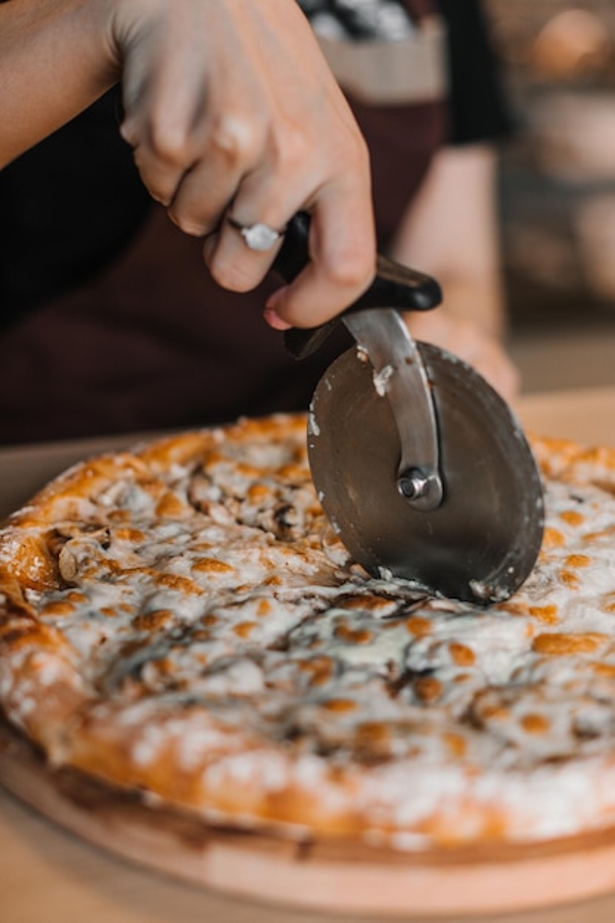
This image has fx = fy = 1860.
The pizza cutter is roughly 0.083 meters across.
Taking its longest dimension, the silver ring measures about 0.019 meters.
